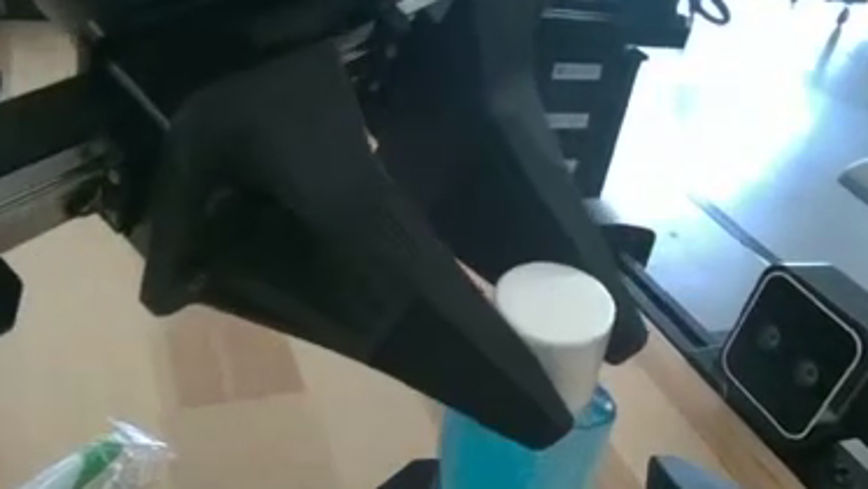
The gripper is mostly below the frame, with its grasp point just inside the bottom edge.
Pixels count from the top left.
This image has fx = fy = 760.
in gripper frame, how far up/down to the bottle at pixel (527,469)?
down by 23 mm
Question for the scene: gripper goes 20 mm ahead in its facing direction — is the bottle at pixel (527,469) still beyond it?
yes
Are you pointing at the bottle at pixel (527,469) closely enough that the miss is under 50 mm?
yes
